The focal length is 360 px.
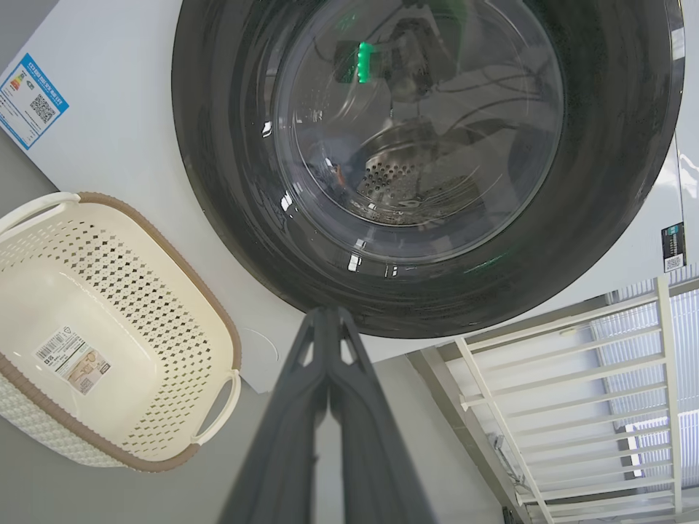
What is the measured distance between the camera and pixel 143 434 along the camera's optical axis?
413 millimetres

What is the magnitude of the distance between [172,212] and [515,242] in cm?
40.5

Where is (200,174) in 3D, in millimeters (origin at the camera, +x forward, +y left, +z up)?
(364, 156, 92)

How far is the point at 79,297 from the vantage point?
43.6 centimetres

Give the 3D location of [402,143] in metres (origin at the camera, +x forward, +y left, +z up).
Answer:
(0.382, -0.056, 0.128)

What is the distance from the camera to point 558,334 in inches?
59.29

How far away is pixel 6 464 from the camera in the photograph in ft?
1.05

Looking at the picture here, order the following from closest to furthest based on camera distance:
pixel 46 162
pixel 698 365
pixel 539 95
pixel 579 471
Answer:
pixel 539 95 → pixel 46 162 → pixel 698 365 → pixel 579 471

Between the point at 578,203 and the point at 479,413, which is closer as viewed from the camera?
the point at 578,203

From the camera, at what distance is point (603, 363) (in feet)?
4.96

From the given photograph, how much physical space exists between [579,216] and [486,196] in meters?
0.09

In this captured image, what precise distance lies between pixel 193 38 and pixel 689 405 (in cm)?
215.1

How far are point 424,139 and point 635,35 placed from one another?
186 mm

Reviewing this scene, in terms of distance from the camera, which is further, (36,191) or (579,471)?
(579,471)

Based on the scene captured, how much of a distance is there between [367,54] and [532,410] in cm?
181.8

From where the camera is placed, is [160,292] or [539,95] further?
[160,292]

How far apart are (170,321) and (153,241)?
0.400 feet

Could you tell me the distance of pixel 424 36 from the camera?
1.065ft

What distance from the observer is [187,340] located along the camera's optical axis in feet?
1.59

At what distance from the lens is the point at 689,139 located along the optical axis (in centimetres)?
32.2

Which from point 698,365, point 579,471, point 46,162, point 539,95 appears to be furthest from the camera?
point 579,471

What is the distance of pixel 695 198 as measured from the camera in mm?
352

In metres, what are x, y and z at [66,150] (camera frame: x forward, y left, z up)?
(0.404, 0.342, 0.135)
